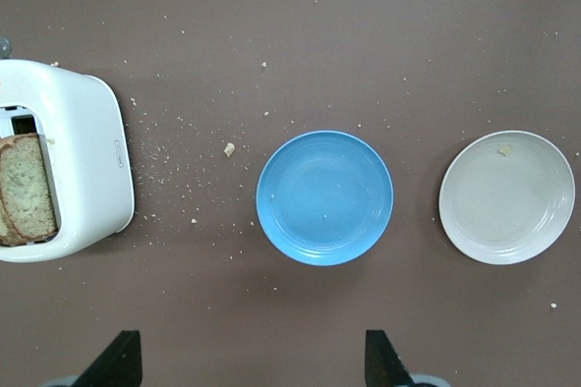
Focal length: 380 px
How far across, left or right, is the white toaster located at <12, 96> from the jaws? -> 0.271 m left.
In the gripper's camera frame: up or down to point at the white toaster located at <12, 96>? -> Up.
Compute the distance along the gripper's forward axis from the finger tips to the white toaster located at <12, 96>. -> Roughly 0.246 m.
